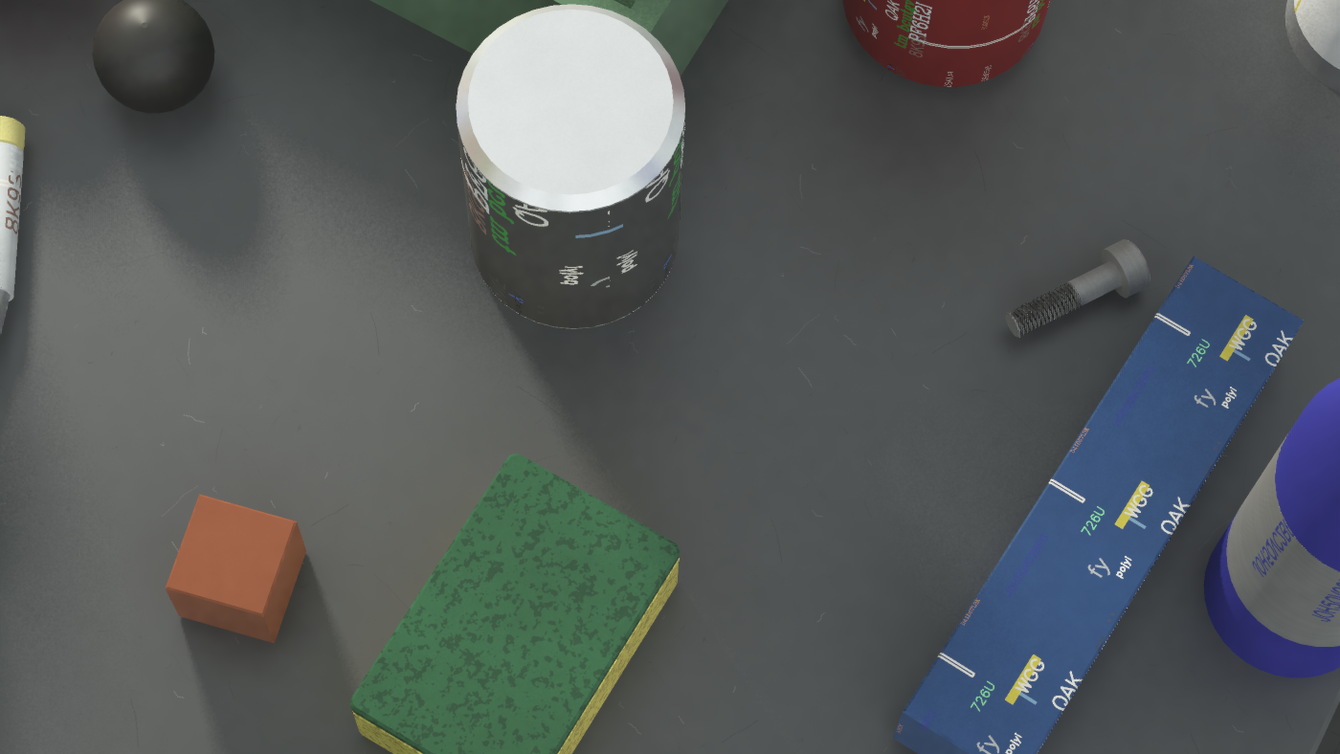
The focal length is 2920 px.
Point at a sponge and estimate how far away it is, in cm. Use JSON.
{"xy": [519, 624], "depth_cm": 95.2}
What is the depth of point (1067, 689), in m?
0.947
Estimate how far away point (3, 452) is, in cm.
100.8
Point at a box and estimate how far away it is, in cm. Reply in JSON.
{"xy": [1101, 521], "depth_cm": 96.8}
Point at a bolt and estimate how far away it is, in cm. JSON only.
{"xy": [1085, 288], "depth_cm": 102.2}
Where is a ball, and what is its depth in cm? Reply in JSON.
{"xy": [153, 54], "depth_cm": 101.8}
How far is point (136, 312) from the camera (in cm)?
102.7
